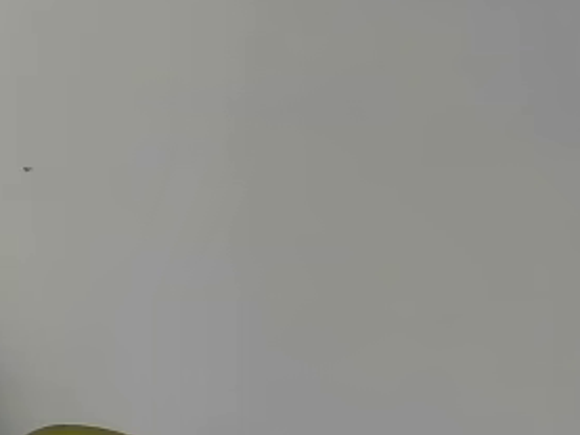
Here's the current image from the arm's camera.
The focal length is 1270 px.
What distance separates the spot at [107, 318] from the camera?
18.5 in.
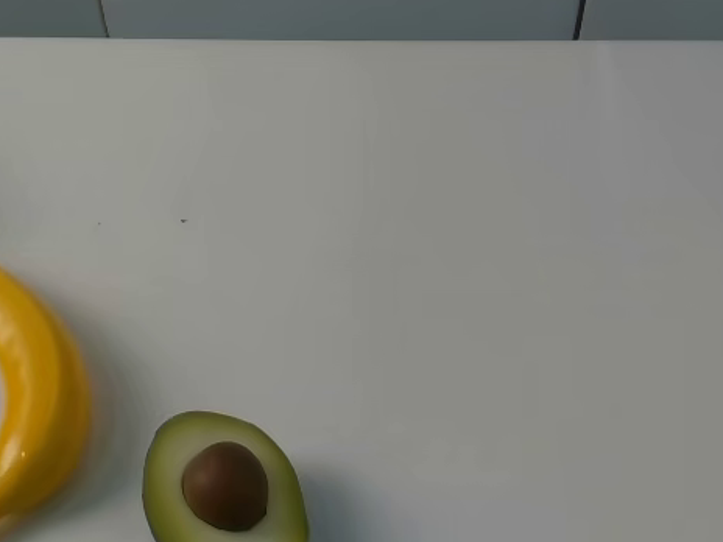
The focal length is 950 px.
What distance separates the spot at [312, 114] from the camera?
23.0 in.
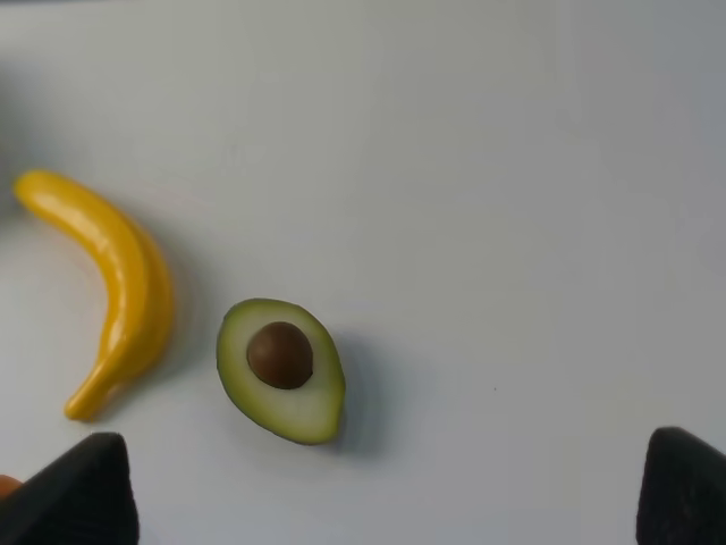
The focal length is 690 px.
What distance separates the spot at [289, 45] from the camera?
21.3 in.
